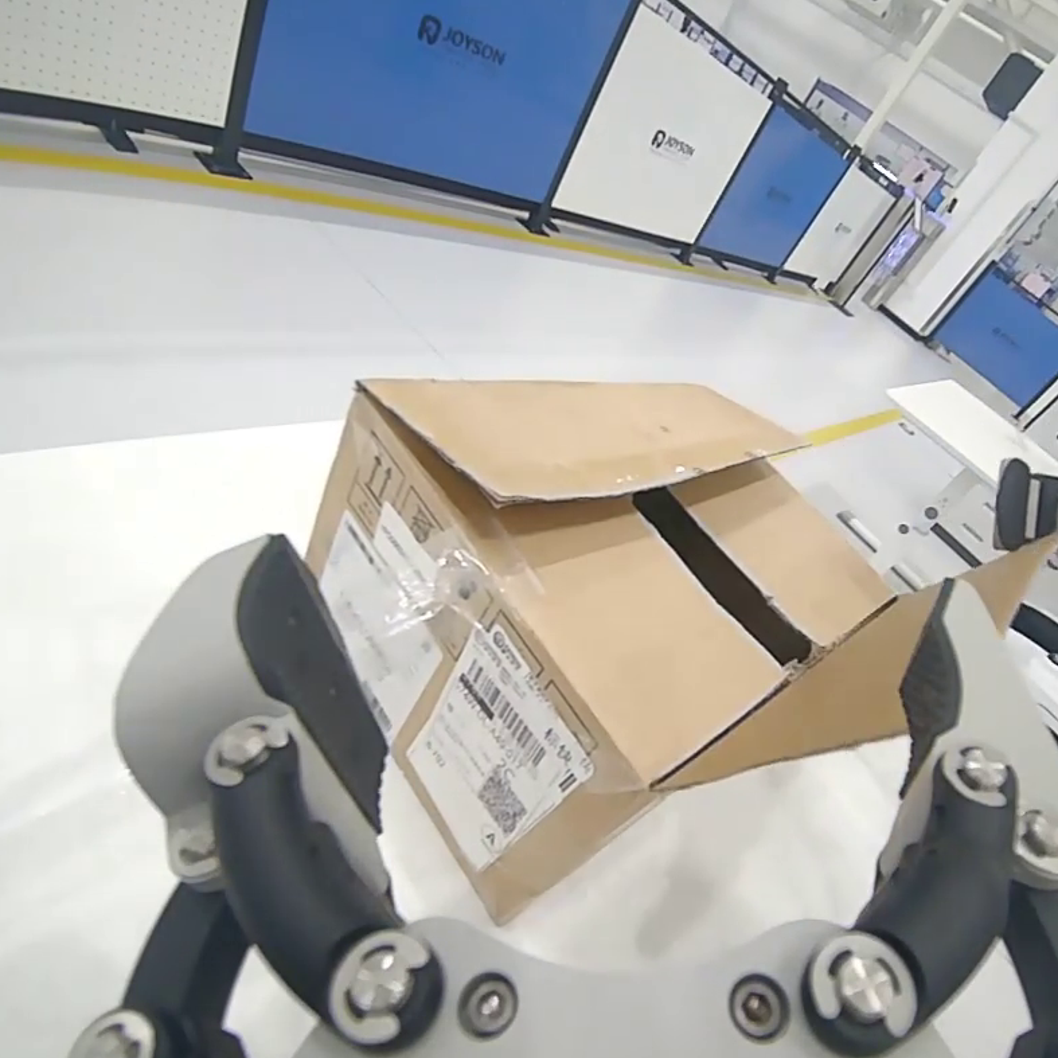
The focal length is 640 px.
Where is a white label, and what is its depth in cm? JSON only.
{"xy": [498, 758], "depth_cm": 29.2}
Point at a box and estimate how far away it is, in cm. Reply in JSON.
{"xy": [588, 605], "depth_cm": 28.7}
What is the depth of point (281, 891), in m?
0.07
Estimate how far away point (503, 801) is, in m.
0.30
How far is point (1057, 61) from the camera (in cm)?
467.3
